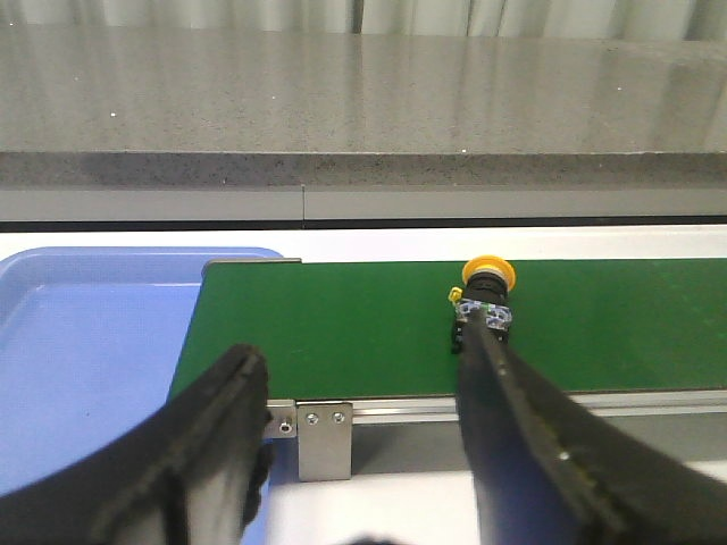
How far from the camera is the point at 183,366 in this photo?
1.170ft

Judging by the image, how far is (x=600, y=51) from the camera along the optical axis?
105.2cm

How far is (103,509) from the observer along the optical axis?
6.2 centimetres

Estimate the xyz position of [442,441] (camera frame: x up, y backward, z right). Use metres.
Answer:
(-0.137, -0.395, 0.055)

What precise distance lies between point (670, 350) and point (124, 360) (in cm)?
40.4

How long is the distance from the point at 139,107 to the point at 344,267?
398 mm

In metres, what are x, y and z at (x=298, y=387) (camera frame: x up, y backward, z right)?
(-0.086, -0.342, -0.041)

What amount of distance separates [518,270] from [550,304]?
47 millimetres

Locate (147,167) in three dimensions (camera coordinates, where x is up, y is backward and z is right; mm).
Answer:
(84, -586, -228)

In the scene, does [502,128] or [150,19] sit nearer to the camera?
[502,128]

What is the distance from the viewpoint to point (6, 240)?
1.944 feet

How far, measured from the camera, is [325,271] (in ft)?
1.48

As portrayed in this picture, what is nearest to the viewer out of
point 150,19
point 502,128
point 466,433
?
point 466,433

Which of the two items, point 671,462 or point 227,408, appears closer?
point 671,462

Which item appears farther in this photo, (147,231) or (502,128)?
(502,128)

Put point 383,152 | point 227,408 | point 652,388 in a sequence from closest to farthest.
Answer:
point 227,408
point 652,388
point 383,152

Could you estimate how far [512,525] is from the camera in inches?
3.41

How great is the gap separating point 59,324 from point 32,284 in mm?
66

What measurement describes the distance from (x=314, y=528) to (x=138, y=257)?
307mm

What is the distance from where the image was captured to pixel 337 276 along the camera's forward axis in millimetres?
448

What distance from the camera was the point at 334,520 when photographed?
0.34 m

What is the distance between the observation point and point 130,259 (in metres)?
0.53

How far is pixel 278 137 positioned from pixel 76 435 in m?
0.36
